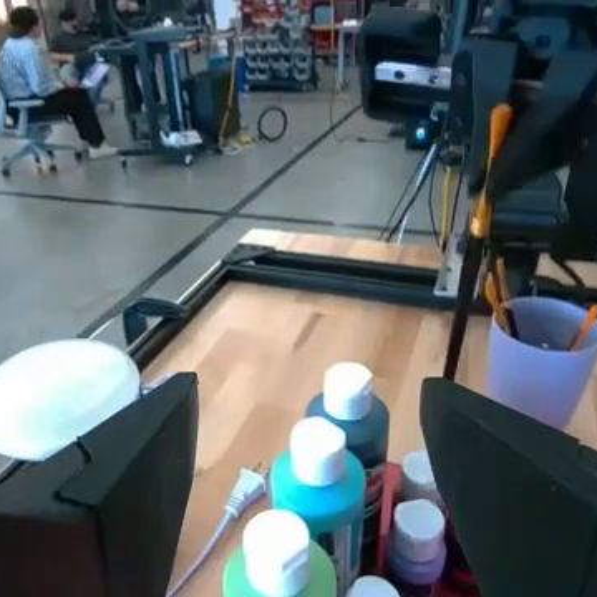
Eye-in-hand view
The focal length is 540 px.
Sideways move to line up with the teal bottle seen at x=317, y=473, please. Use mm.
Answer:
16 mm right.
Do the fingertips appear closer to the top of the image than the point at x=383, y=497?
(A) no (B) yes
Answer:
B
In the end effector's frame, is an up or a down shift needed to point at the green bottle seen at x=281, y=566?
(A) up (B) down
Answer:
B
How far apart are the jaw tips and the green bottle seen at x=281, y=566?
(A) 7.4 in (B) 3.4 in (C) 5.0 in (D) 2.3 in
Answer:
C
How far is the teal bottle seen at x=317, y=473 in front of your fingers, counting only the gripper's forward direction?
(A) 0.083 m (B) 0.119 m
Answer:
B
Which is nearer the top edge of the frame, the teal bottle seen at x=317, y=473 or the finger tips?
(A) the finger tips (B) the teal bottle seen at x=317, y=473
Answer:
A
